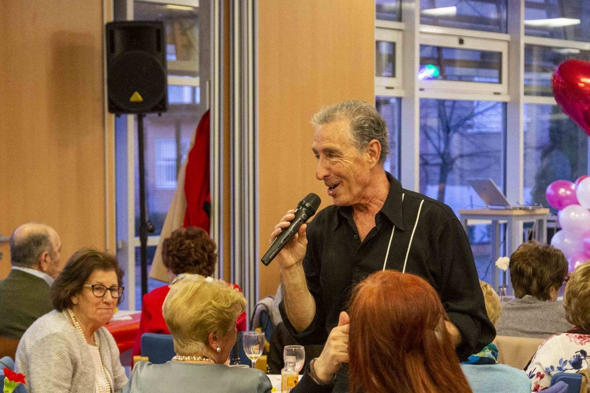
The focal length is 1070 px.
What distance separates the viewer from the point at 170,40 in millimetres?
8930

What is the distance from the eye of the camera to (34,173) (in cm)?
780

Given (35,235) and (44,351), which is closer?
(44,351)

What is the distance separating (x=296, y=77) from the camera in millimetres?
6644

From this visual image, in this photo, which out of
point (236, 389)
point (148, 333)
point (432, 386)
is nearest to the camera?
point (432, 386)

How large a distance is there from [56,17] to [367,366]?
20.4ft

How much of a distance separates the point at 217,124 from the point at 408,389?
4.39 meters

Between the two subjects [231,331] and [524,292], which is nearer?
[231,331]

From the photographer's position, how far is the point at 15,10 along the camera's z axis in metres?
7.69

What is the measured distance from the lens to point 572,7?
12947 millimetres

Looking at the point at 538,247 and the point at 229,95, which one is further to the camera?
the point at 229,95

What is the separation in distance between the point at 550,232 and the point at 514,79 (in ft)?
6.05

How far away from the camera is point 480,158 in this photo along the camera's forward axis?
40.4 feet

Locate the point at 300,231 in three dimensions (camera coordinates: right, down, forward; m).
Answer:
(0.02, 0.10, 3.21)

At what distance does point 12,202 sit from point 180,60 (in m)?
2.05

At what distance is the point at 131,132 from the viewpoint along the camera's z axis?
8607mm

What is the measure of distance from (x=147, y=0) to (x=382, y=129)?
226 inches

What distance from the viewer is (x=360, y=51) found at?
23.2ft

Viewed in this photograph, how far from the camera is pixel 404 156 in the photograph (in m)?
11.3

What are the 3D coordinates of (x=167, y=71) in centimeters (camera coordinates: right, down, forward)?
(-97, -95, 819)

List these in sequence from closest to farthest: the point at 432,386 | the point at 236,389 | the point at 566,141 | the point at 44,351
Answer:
the point at 432,386 → the point at 236,389 → the point at 44,351 → the point at 566,141

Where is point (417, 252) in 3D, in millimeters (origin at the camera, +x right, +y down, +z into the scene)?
(367, 167, 3205)

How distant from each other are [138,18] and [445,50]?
4.14 m
